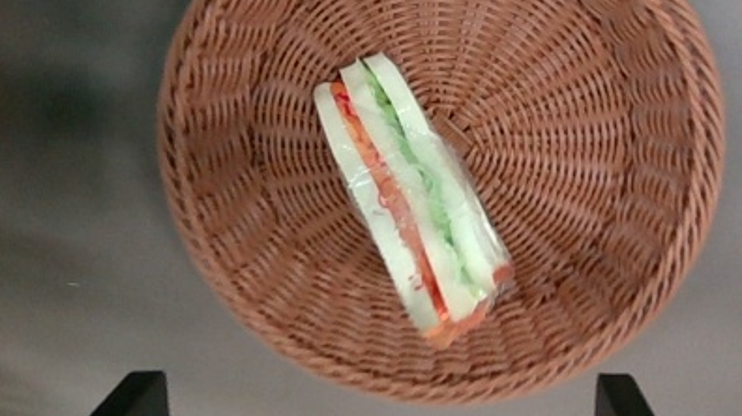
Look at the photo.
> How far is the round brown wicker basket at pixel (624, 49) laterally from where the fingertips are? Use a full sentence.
Seen from the wrist camera, the round brown wicker basket at pixel (624, 49) is offset from the fingertips by 11.1 cm right.
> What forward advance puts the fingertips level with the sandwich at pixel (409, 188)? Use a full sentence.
Along where the gripper points, the separation between its tips and the sandwich at pixel (409, 188) is 18.8 cm.
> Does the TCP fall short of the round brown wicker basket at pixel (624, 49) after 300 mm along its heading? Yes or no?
no
